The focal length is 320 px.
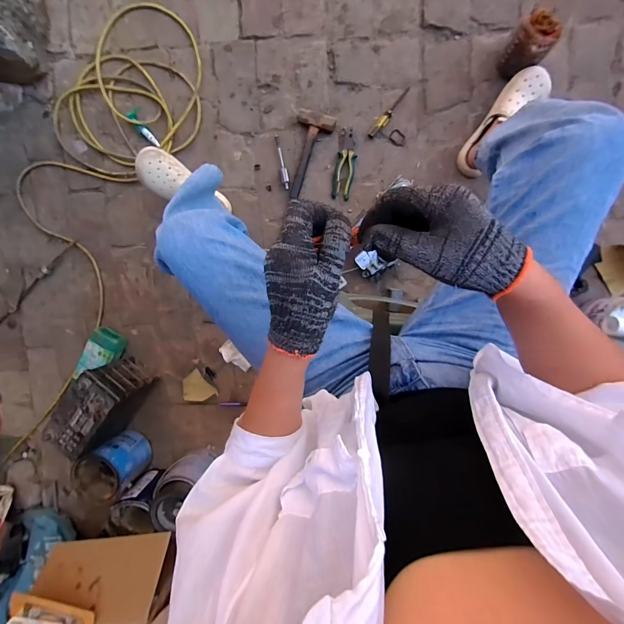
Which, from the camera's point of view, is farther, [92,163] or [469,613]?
[92,163]

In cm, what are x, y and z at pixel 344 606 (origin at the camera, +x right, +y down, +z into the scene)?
(1.7, 15.1, 16.4)

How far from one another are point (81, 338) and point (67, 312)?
0.313ft

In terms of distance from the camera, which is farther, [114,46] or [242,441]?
[114,46]

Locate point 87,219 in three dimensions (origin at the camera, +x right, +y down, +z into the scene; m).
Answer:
(-0.683, -0.281, 0.976)

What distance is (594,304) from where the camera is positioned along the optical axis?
83.9 cm

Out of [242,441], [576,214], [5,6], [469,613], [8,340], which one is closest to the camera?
[469,613]

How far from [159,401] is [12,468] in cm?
59.7

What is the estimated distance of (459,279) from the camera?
0.257 m

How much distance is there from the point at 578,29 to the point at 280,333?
1.118 meters

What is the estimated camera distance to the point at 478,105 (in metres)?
0.845

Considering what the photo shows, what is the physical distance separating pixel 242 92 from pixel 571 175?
2.700 ft

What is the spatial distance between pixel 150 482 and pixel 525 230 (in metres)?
1.162

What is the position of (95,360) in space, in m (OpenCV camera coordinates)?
(-0.657, 0.146, 0.972)

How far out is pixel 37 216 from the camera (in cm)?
98.3

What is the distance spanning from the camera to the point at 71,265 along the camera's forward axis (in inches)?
40.01

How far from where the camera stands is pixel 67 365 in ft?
3.611

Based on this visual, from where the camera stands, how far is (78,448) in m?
0.857

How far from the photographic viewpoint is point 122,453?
38.22 inches

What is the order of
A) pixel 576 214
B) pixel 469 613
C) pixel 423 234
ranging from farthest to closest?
pixel 576 214
pixel 423 234
pixel 469 613

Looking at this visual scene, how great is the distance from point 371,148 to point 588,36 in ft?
1.910

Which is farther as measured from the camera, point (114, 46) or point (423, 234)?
point (114, 46)

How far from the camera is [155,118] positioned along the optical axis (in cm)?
90.8
